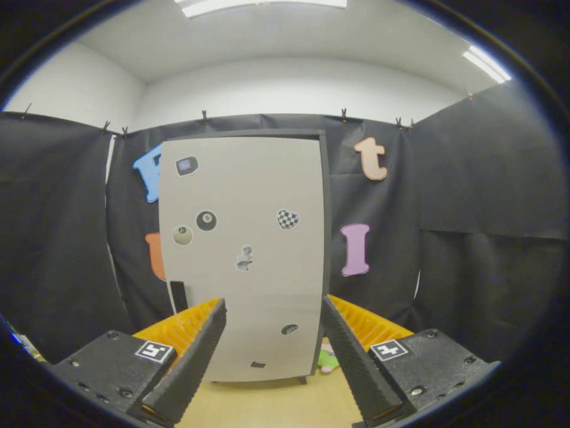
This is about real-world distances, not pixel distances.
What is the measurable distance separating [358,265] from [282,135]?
93.5 centimetres

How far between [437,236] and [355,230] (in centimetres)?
52.3

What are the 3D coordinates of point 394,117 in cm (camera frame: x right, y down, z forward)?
(75.2, -76.1, 110.5)

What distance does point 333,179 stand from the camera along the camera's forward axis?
3.529ft

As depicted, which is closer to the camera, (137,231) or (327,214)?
(327,214)

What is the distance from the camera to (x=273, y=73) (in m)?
1.116

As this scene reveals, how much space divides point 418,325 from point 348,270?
0.763 meters

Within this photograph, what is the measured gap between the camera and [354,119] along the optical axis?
109.2cm

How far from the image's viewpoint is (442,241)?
906 mm

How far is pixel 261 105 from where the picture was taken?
1090 mm

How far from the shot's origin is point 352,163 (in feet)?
3.531

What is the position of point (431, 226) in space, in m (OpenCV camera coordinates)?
(0.868, 0.068, 0.991)

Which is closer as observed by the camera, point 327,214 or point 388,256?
point 327,214

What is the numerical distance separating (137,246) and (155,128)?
843 millimetres

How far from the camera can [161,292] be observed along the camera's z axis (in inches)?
37.38

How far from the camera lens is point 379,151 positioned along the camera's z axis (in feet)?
3.532
